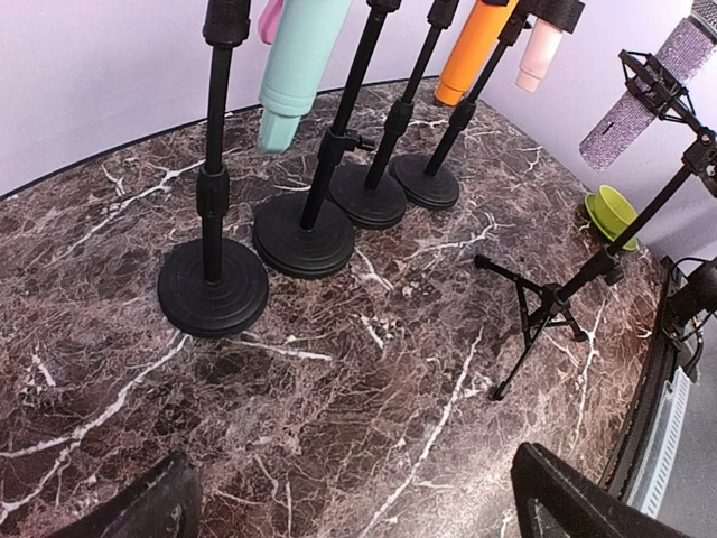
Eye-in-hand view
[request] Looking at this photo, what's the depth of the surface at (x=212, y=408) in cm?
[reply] 29.5 cm
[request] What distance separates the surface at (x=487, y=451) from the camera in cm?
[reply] 33.4 cm
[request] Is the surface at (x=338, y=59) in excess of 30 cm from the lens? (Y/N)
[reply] Y
